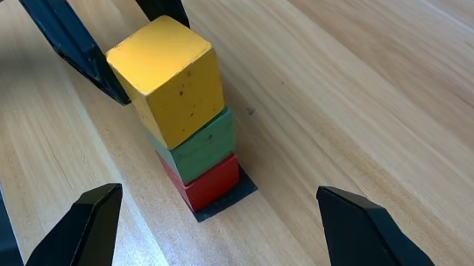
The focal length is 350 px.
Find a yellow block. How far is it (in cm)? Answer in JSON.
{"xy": [165, 66], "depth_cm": 15.7}
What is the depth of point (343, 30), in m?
0.312
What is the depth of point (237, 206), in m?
0.249
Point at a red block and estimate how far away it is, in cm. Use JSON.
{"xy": [219, 179], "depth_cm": 23.4}
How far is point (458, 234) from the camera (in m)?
0.213
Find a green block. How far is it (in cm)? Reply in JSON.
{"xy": [211, 144], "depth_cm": 20.1}
